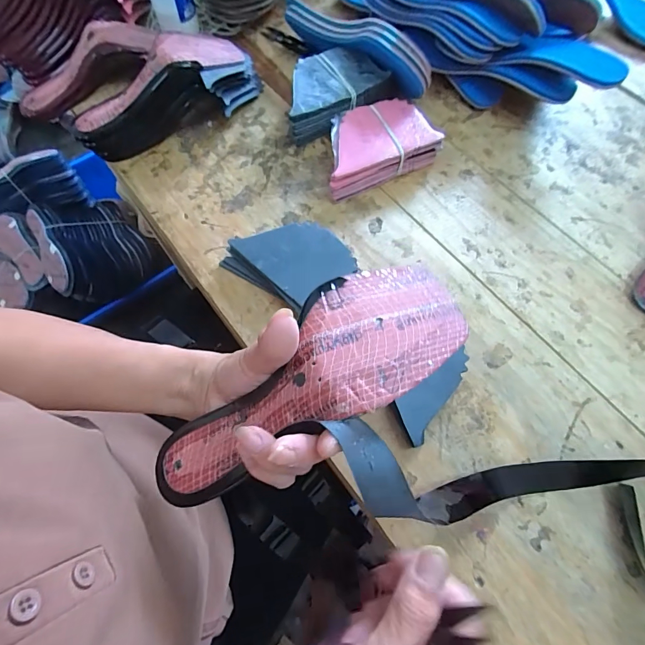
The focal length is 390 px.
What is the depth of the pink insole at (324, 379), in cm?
24.1
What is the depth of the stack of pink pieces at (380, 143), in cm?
46.8
